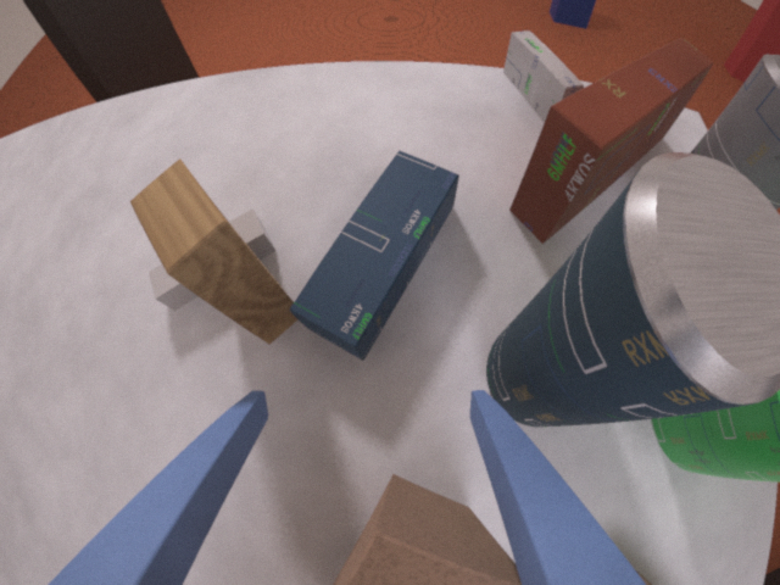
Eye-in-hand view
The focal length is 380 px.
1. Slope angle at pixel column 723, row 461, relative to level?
88°
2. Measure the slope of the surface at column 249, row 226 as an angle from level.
0°
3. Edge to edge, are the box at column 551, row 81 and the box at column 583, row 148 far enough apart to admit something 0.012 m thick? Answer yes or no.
yes
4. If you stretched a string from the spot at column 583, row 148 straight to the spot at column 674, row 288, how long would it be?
0.105 m
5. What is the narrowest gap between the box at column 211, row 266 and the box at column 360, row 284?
0.004 m
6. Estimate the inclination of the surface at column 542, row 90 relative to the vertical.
0°
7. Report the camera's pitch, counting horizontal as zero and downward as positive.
70°
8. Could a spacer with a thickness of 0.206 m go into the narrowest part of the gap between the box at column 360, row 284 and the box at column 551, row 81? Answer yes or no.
no
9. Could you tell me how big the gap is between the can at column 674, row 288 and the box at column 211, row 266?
0.092 m
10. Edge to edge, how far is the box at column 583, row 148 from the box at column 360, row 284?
0.032 m
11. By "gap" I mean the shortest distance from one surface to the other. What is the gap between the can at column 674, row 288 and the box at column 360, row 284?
0.050 m
